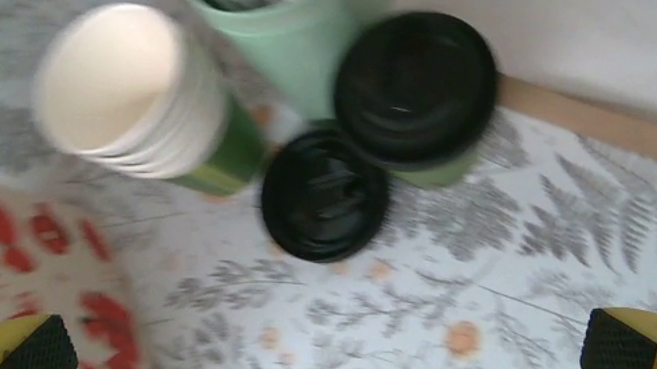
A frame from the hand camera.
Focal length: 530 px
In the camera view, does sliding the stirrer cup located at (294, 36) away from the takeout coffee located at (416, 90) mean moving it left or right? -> left
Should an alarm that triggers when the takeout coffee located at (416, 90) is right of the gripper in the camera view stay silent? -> no
